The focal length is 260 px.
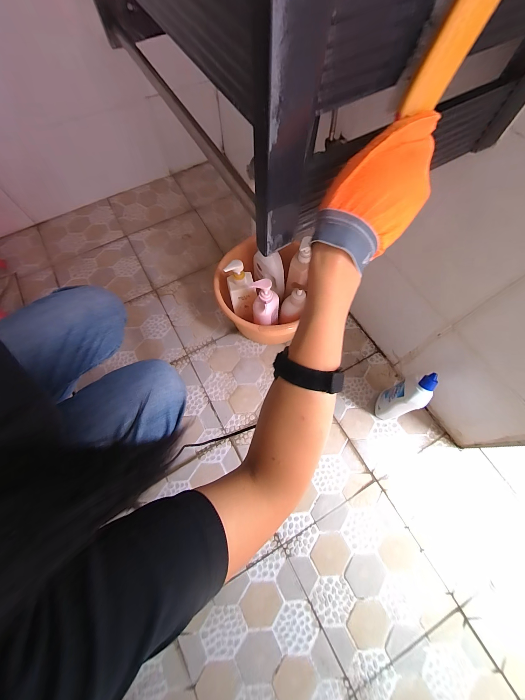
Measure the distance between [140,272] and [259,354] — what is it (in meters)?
0.587

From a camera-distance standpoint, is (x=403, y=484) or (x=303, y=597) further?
(x=403, y=484)

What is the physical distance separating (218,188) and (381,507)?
4.416 feet

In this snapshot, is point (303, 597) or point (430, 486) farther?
point (430, 486)

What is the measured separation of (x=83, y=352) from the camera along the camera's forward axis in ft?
1.844

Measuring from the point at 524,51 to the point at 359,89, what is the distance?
9.50 inches

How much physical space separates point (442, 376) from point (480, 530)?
41.3 cm

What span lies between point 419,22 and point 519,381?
1.908 ft

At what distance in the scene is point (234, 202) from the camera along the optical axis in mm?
1117

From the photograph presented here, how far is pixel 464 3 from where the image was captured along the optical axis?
0.553 ft

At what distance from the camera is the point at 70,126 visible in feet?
3.099

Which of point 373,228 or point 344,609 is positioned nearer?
point 373,228

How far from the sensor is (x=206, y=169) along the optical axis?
1.197m

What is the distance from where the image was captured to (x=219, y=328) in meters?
0.909

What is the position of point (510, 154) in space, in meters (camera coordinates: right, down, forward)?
(0.350, -0.276, 0.364)

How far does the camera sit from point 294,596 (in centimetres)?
62.8

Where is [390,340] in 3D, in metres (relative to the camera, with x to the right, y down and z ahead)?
(0.392, -0.031, 0.791)

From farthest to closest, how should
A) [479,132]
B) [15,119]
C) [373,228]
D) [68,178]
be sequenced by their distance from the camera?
[68,178]
[15,119]
[479,132]
[373,228]

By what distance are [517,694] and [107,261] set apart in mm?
1634

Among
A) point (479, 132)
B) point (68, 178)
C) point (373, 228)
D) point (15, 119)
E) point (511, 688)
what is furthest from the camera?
point (68, 178)

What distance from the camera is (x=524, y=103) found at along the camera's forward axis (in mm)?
326

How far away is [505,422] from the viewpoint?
564mm

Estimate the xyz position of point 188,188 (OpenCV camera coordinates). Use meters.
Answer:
(-0.340, -0.739, 1.179)
